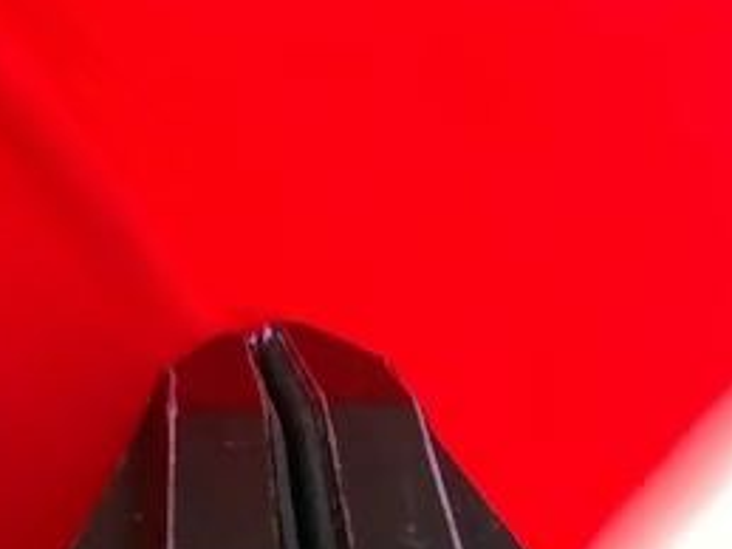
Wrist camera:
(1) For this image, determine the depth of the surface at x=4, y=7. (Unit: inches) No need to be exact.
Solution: about 4 in
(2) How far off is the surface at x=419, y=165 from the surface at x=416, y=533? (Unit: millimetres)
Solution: about 51 mm
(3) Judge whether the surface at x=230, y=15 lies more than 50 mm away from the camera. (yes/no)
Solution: yes
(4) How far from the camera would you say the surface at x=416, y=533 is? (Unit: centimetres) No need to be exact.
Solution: about 6 cm
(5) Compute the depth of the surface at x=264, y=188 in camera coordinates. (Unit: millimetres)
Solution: about 105 mm
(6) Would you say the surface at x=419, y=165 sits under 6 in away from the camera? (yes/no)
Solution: yes
